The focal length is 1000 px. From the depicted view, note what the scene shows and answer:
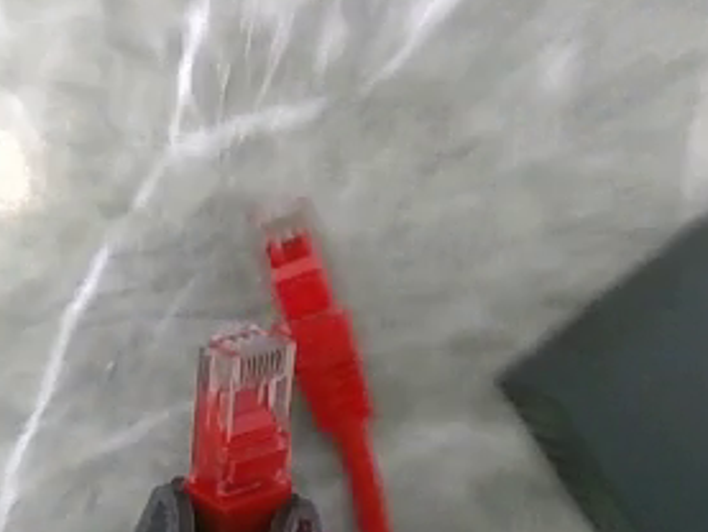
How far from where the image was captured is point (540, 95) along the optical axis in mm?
203

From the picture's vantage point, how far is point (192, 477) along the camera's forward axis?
0.132 metres

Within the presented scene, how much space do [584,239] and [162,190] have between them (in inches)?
3.33

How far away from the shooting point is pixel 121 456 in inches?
7.11

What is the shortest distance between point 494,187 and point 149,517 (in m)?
0.104

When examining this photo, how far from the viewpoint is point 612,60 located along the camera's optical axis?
0.207m

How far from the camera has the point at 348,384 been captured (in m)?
0.185

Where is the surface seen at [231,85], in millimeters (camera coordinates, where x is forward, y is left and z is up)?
(186, 22, 32)

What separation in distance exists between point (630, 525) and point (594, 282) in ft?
0.165

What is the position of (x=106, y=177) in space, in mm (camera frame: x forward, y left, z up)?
(180, 44, 16)

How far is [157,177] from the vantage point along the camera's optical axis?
0.182 metres

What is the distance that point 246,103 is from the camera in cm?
18.7

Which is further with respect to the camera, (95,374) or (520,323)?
(520,323)

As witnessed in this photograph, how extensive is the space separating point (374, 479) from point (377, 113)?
69 mm

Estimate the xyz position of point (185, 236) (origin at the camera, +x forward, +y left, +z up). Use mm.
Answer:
(184, 31, 5)

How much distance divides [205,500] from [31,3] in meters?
0.096

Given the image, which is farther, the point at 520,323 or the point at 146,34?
the point at 520,323

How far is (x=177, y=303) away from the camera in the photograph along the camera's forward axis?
0.602 ft

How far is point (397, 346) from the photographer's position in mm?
195
